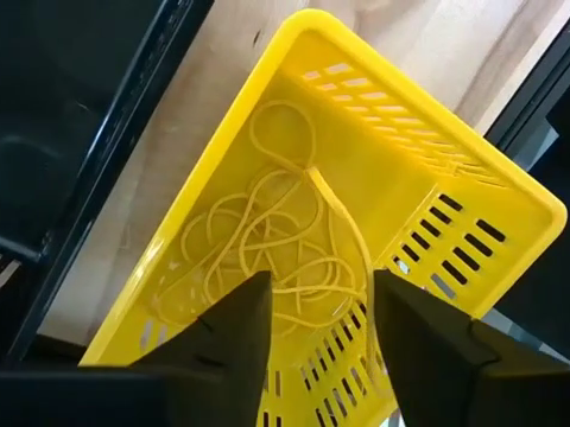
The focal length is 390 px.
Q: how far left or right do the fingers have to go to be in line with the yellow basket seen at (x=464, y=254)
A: right: 60 mm
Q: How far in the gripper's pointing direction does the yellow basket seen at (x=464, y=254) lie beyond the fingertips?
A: ~43 mm
